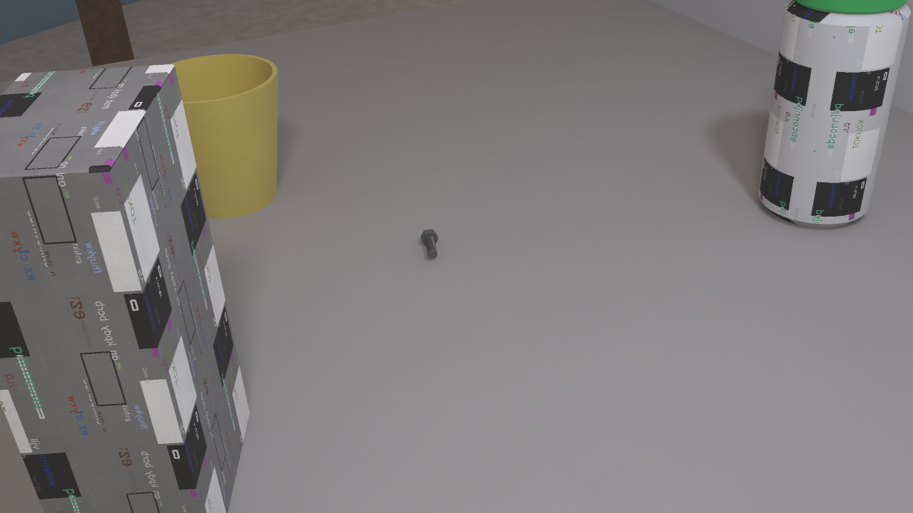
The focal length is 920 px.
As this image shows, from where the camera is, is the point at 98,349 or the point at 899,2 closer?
the point at 98,349

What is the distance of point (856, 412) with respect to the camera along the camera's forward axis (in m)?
0.429

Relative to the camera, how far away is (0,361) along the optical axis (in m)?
0.312

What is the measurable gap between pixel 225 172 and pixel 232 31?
3445 mm

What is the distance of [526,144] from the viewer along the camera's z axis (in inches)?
27.36

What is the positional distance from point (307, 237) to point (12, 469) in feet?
0.750

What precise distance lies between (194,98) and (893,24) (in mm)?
442

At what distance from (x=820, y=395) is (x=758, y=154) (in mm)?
268

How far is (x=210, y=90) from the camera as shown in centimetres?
64.2

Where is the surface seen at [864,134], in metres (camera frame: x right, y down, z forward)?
(0.236, -0.071, 0.534)

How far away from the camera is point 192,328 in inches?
14.06

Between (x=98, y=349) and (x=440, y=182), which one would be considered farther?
(x=440, y=182)

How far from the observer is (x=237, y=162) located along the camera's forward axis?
594mm

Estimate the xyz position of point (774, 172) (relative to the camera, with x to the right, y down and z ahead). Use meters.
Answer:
(0.196, -0.052, 0.569)

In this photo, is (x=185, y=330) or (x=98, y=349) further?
(x=185, y=330)

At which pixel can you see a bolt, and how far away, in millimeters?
[430, 242], 564 millimeters

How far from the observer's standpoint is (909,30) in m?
0.694

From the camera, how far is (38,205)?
0.282 m
